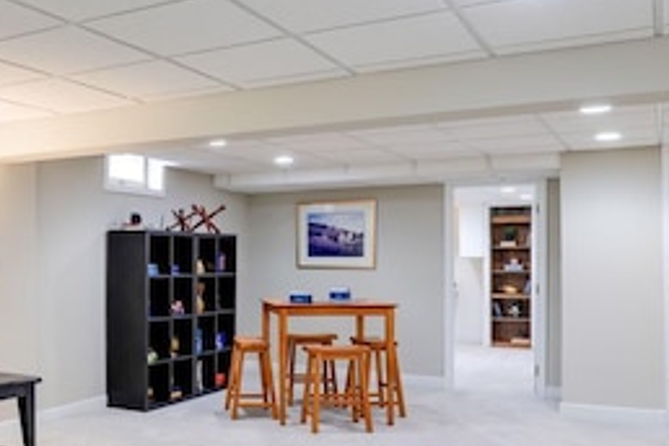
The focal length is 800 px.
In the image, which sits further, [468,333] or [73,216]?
[468,333]

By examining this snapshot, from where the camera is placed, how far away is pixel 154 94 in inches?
174

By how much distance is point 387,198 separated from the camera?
8.95 metres

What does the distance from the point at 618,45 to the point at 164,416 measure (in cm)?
421

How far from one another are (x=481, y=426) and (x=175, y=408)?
2.42 metres

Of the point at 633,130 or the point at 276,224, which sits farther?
the point at 276,224

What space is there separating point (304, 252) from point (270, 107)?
484 cm

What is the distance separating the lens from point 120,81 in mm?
4075

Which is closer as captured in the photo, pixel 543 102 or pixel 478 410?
pixel 543 102

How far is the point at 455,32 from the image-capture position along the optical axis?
356 cm

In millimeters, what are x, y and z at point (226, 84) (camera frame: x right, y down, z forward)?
(-586, -738, 4289)

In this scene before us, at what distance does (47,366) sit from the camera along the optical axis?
588 centimetres

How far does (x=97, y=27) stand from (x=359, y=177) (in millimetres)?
5310

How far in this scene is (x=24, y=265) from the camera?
566cm

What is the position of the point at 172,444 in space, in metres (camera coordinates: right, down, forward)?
(-1.11, 1.52, 5.35)

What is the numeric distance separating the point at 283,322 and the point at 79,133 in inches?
93.2

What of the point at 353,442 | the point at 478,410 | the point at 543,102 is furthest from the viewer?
the point at 478,410

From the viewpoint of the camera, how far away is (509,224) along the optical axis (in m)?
13.6

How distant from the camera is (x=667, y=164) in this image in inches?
271

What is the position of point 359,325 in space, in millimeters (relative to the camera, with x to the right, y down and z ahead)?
(162, 851, 6852)

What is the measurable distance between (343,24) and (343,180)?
509 cm

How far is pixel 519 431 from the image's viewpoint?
640cm

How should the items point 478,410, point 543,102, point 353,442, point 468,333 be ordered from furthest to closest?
point 468,333 > point 478,410 > point 353,442 > point 543,102
